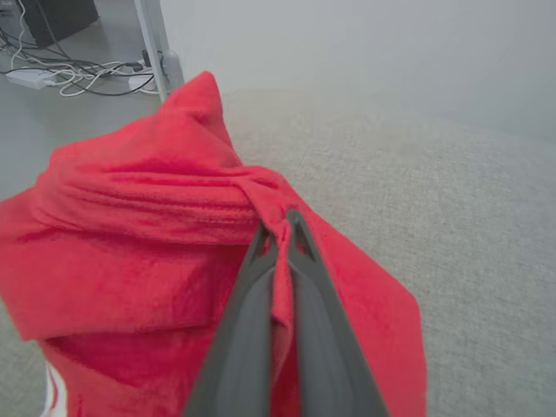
Prompt: Find the depth of the point at (384, 156).
Response: approximately 224 millimetres

Prompt: does the red garment at (151, 231) sit further than 200 millimetres away from the lens
True or false?
Response: false

Prompt: Compute the norm of the vector from the red garment at (151, 231) to the point at (106, 306).
Response: approximately 34 millimetres

Prompt: How far does the point at (469, 151) lie from the point of view of this shot?
Response: approximately 231 millimetres

Prompt: Which of the point at (426, 315) or the point at (524, 189) is the shorter distance from the camera?
Response: the point at (426, 315)

Prompt: In this photo, does the point at (122, 19) lie less than 1100 millimetres from the point the shot was taken from? True or false?
Response: false

